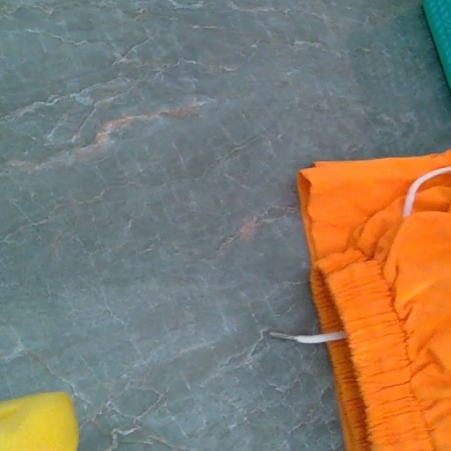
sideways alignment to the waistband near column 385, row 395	0.056 metres right
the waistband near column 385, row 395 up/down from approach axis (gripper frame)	0.147 metres down
